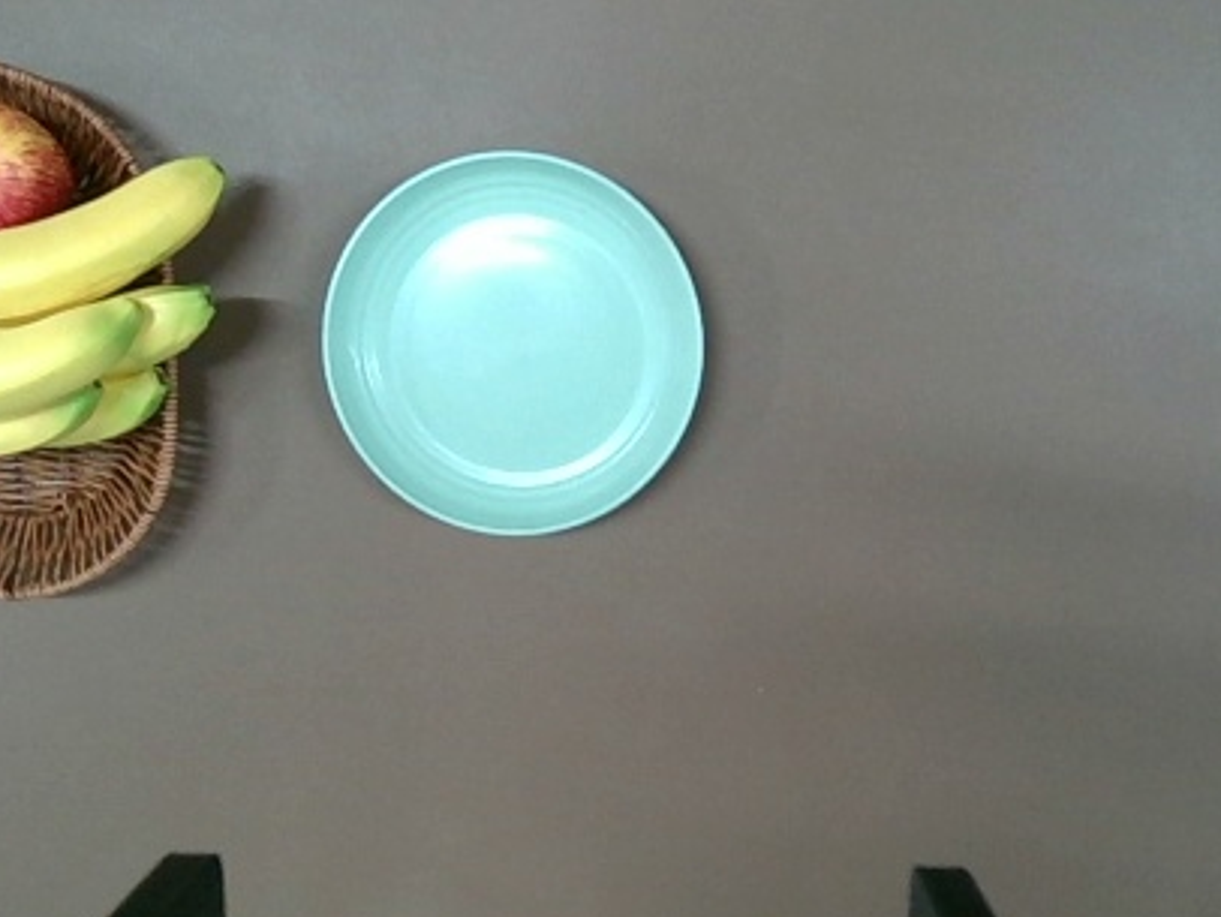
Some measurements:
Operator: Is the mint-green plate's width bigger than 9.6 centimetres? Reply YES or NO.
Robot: YES
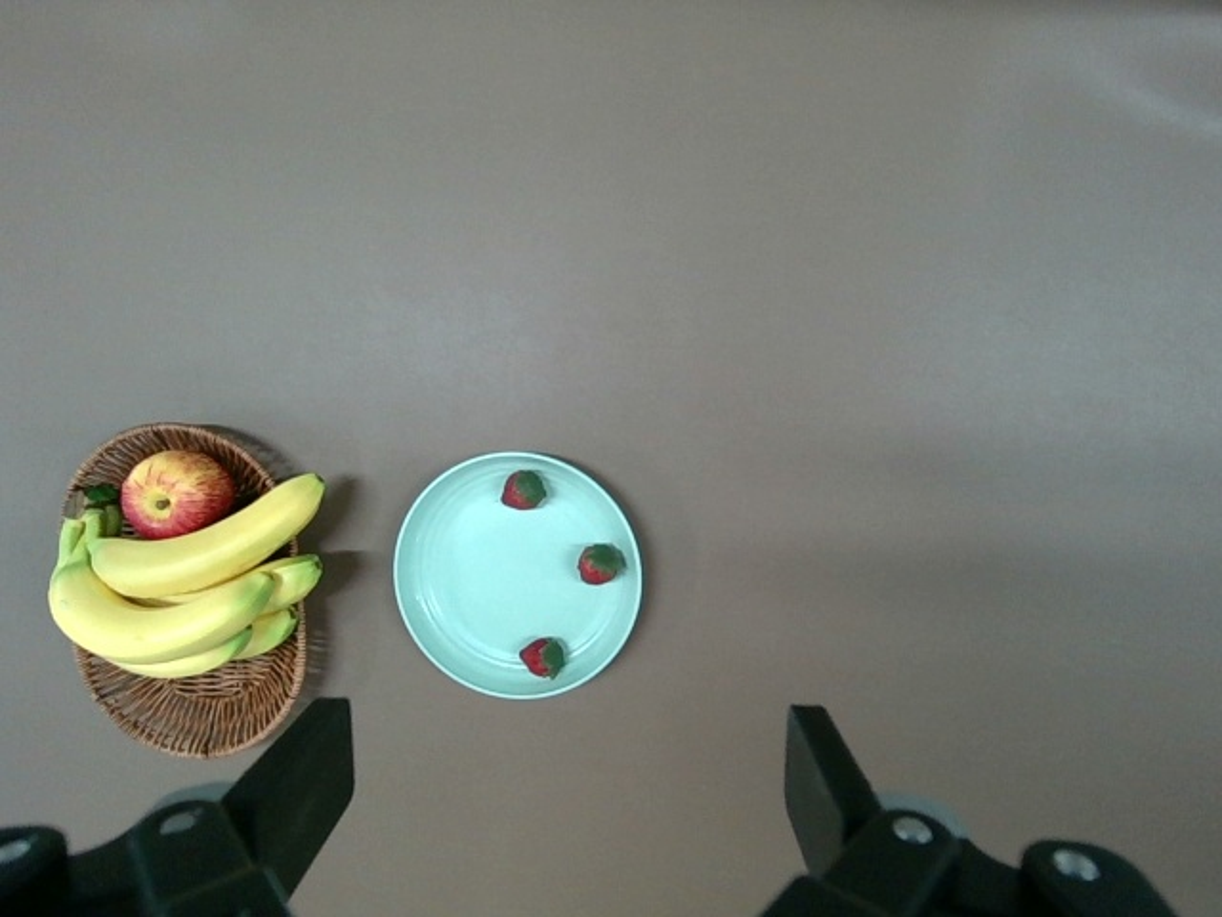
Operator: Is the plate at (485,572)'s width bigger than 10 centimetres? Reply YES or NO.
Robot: YES
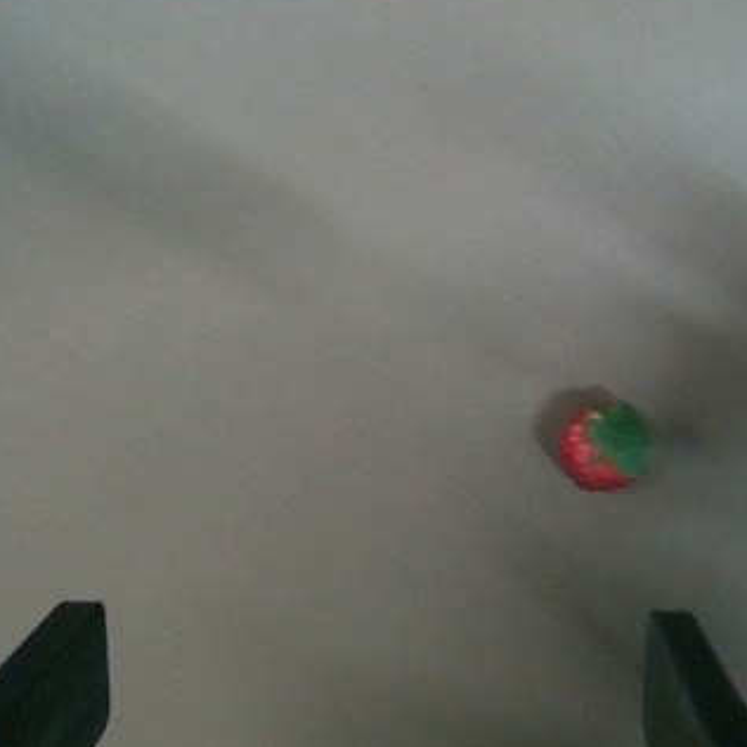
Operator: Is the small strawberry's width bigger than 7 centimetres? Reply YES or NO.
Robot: NO
